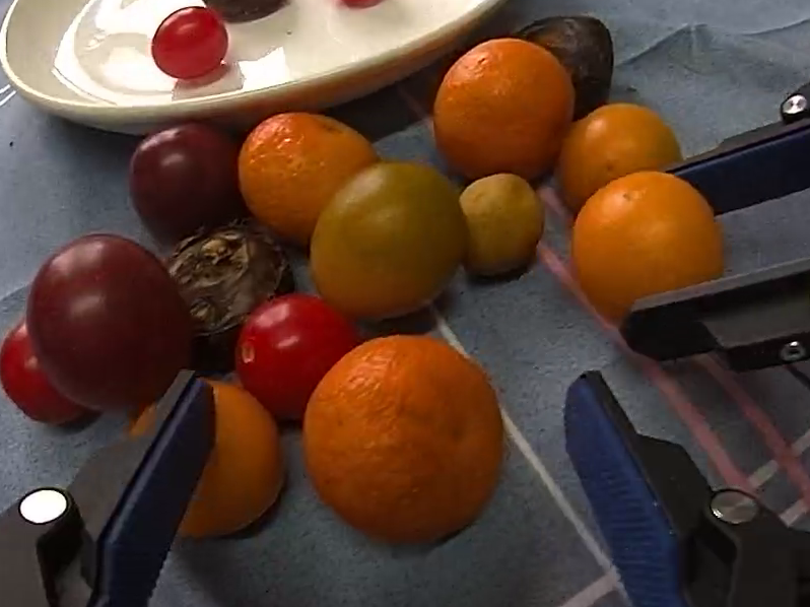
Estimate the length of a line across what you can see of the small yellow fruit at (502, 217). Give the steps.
True size ≈ 2.7 cm
Endpoints: (499, 174), (507, 272)
Size in pixels = √((507 − 499)² + (272 − 174)²) = 98 px
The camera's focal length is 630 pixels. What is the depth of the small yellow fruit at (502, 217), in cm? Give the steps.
Distance from the camera = focal length × true size ÷ size in pixels = 630 × 2.7 ÷ 98 = 17.4 cm
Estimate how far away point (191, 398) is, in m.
0.105
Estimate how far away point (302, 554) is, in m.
0.128
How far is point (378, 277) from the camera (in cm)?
14.8
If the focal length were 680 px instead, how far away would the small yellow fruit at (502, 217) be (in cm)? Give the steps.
Distance from the camera = focal length × true size ÷ size in pixels = 680 × 2.7 ÷ 98 = 18.7 cm
